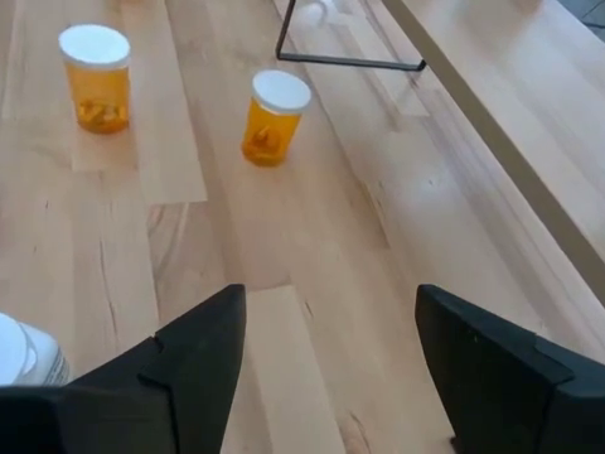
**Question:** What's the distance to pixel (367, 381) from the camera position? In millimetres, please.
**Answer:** 263

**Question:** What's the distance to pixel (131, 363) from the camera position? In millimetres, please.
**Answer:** 63

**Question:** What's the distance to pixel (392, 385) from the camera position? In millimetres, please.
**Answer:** 267

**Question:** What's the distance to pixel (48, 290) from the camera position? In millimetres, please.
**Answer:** 236

